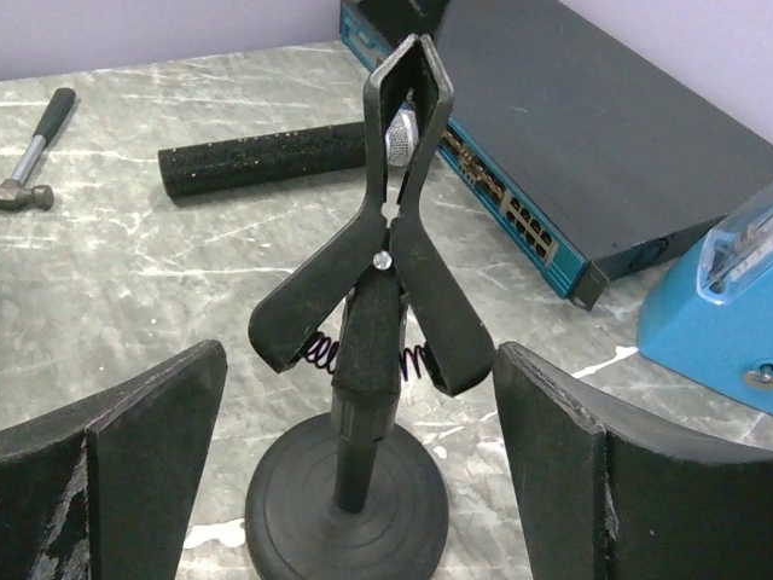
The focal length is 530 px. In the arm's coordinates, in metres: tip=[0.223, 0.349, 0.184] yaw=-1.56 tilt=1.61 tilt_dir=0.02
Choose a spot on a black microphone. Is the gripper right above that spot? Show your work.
Black microphone: pixel (232, 163)
Where the gripper would land: (358, 353)
Offset right in the image ≈ -0.105 m
Offset up in the image ≈ 0.274 m
Image right, in the arm's axes = (cos(yaw), sin(yaw)) = (cos(-1.56), sin(-1.56)) = (0.011, -1.000)
Image up, in the arm's axes = (-sin(yaw), cos(yaw)) = (1.000, 0.011)
Move = offset right · image right + offset up · image up = -0.105 · (0.011, -1.000) + 0.274 · (1.000, 0.011) = (0.273, 0.108) m
Goal = tip + move = (0.223, 0.349) + (0.273, 0.108) = (0.496, 0.457) m
Length of the move = √(0.273² + 0.108²) = 0.294 m
Lined up (within 0.02 m)? 0.294 ≥ 0.02, so no
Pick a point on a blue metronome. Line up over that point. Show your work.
Blue metronome: pixel (759, 314)
Where the gripper would land: (358, 353)
Offset right in the image ≈ 0.248 m
Offset up in the image ≈ 0.117 m
Image right, in the arm's axes = (cos(yaw), sin(yaw)) = (cos(-1.56), sin(-1.56)) = (0.011, -1.000)
Image up, in the arm's axes = (-sin(yaw), cos(yaw)) = (1.000, 0.011)
Move = offset right · image right + offset up · image up = 0.248 · (0.011, -1.000) + 0.117 · (1.000, 0.011) = (0.120, -0.247) m
Goal = tip + move = (0.223, 0.349) + (0.120, -0.247) = (0.343, 0.102) m
Length of the move = √(0.120² + (-0.247)²) = 0.275 m
Lined up already (within 0.02 m)? 0.275 ≥ 0.02, so no
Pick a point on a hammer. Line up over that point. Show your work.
Hammer: pixel (12, 196)
Where the gripper would land: (358, 353)
Offset right in the image ≈ -0.268 m
Offset up in the image ≈ 0.234 m
Image right, in the arm's axes = (cos(yaw), sin(yaw)) = (cos(-1.56), sin(-1.56)) = (0.011, -1.000)
Image up, in the arm's axes = (-sin(yaw), cos(yaw)) = (1.000, 0.011)
Move = offset right · image right + offset up · image up = -0.268 · (0.011, -1.000) + 0.234 · (1.000, 0.011) = (0.231, 0.271) m
Goal = tip + move = (0.223, 0.349) + (0.231, 0.271) = (0.454, 0.620) m
Length of the move = √(0.231² + 0.271²) = 0.356 m
Lined up already (within 0.02 m)? 0.356 ≥ 0.02, so no
